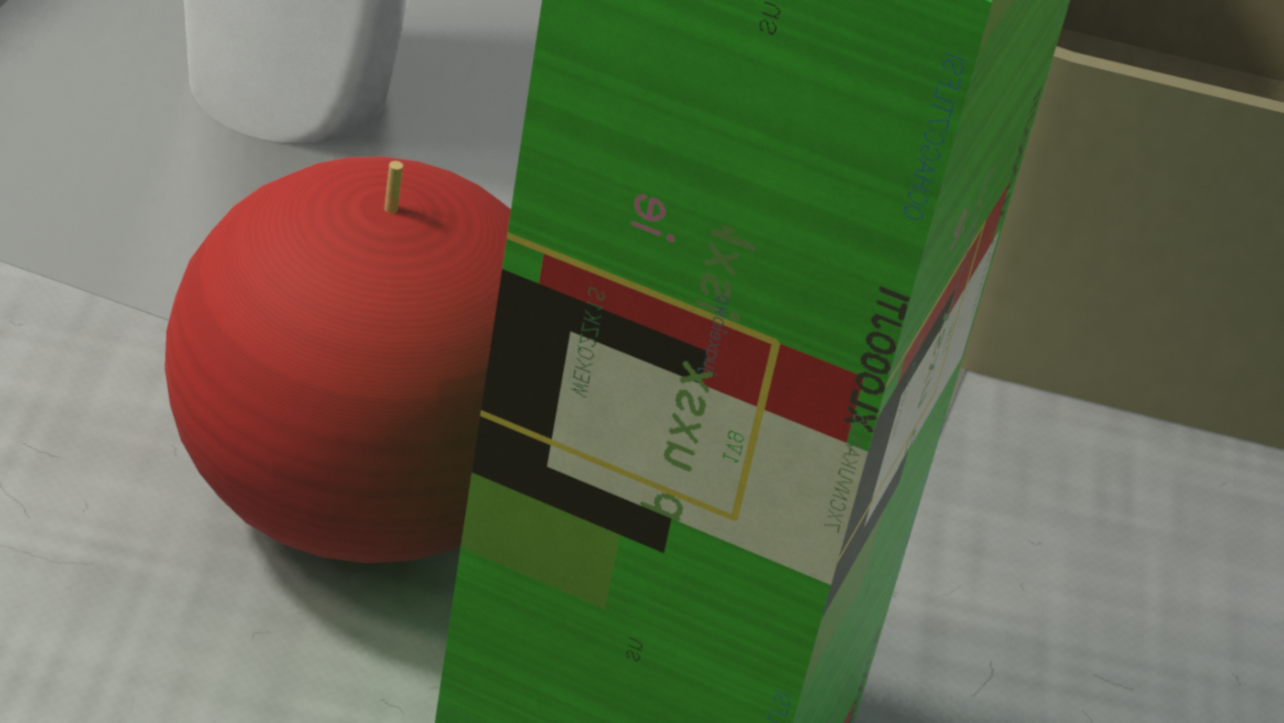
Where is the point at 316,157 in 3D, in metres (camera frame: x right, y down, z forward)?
(-0.077, -0.048, 0.628)

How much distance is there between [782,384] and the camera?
391 mm

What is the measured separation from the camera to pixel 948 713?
1.714 feet

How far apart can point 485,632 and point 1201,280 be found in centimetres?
20.5

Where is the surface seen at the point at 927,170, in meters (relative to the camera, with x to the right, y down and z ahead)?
(0.038, -0.026, 0.359)

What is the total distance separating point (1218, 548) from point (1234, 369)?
0.043 meters

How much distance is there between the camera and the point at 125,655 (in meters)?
0.502

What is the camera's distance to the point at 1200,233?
0.569 metres

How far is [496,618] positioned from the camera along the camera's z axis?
0.444 meters

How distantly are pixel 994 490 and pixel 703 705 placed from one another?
15.7 cm

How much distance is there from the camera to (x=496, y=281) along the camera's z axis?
1.620 feet

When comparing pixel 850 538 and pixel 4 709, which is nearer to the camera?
pixel 850 538

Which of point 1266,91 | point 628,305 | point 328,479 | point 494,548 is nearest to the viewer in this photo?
point 628,305

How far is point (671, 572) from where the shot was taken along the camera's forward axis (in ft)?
1.382

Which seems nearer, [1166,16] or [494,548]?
[494,548]

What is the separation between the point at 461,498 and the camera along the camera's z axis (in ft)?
1.627

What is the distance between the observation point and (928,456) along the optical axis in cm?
46.6

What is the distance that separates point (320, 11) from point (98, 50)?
0.074 meters

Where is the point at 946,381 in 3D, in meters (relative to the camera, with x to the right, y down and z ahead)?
(0.051, 0.003, 0.449)

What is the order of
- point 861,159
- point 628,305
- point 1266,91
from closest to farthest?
point 861,159 < point 628,305 < point 1266,91

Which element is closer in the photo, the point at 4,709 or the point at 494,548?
the point at 494,548

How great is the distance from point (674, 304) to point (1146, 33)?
35.6 centimetres

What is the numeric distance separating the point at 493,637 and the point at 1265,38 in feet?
1.138
